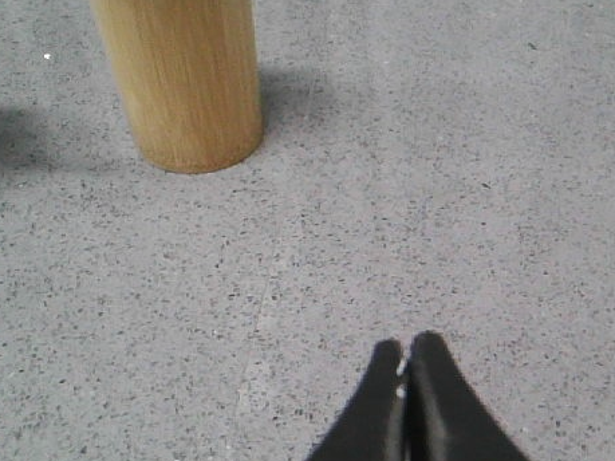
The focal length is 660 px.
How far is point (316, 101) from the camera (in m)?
0.46
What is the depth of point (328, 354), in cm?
32.4
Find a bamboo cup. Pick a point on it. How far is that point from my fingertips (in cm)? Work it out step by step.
Where the fingertips would meet: at (423, 388), depth ≈ 11.7 cm
Bamboo cup: at (172, 2), depth ≈ 32.0 cm
Ahead = object depth - fingertip depth = 32.0 - 11.7 = 20.3 cm
Right of the fingertips ≈ -11.6 cm
Down from the fingertips ≈ -13.1 cm
Straight-line distance = sqrt(ahead^2 + right^2 + down^2) = sqrt(20.3^2 + (-11.6)^2 + (-13.1)^2) = 26.8 cm
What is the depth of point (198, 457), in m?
0.28
